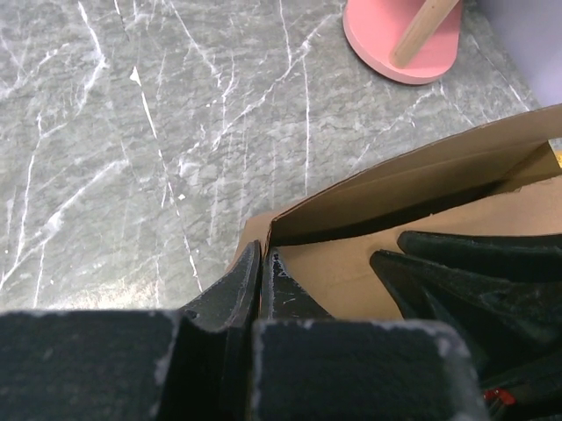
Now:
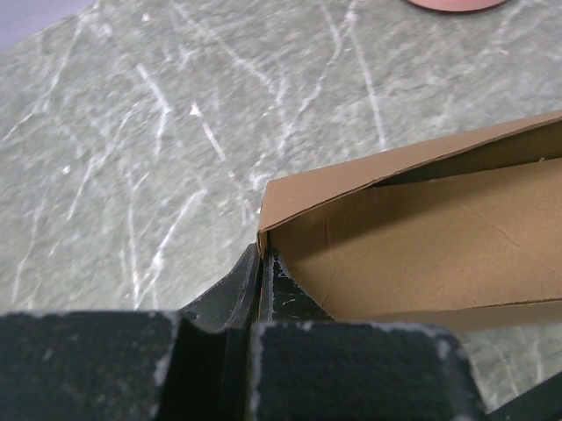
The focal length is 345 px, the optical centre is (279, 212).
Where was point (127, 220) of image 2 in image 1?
[26, 168]
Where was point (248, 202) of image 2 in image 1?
[171, 185]
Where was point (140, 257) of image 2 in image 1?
[34, 213]
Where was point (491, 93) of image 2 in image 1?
[397, 153]
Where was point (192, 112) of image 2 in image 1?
[132, 77]
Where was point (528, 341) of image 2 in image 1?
hidden
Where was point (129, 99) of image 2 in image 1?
[59, 36]
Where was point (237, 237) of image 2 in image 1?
[152, 217]
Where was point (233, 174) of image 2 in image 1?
[161, 154]
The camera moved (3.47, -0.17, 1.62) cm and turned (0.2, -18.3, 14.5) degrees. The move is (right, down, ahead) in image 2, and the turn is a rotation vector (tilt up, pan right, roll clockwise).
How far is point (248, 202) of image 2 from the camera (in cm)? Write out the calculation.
Same point in image 1: (171, 185)
Lens distortion: small
With the camera's turn undone = (171, 185) rotated by (-0.2, 18.3, -14.5) degrees = (280, 200)
Disparity in x = 280 - 248 = 32 px
Pixels from centre = 280 - 279 = 1 px
Depth = (focal length * move right - pixels from centre * move ahead) / disparity = (345 * 3.47 - 1 * 1.62) / 32 = (1197.15 - 1.62) / 32 = 1195.53 / 32 = 37.4 cm
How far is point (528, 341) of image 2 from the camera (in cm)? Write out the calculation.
Same point in image 1: hidden, so can't triangulate
Depth ~ 28.8 cm
